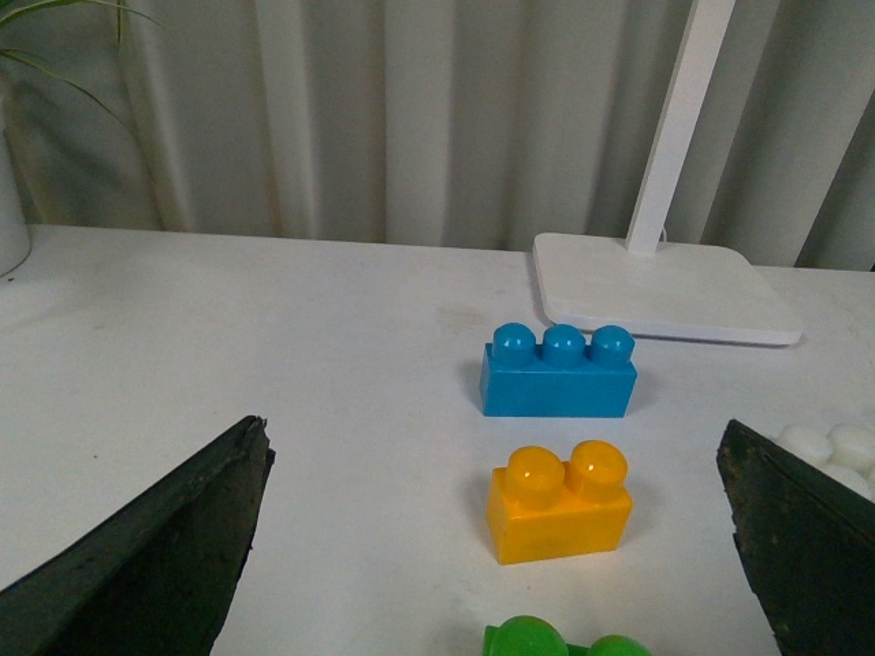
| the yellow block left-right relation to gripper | Right. |
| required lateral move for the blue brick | Right. |
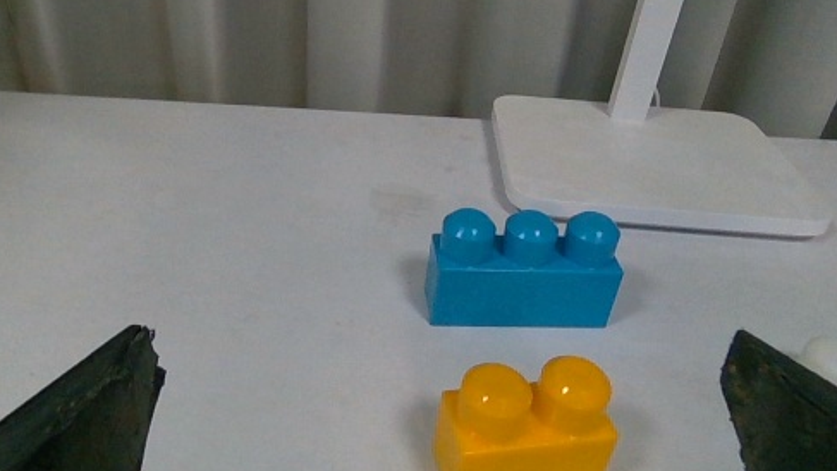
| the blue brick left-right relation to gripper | Right. |
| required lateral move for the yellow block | Right. |
